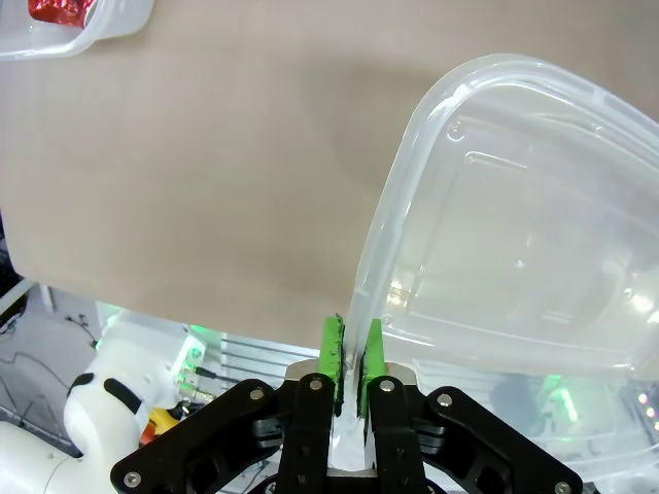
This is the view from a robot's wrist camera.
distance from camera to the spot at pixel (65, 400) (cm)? 193.0
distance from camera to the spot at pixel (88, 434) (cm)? 34.2
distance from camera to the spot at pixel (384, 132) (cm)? 29.6
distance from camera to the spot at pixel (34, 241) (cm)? 36.3
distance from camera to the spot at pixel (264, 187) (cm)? 32.2
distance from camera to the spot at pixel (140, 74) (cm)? 27.9
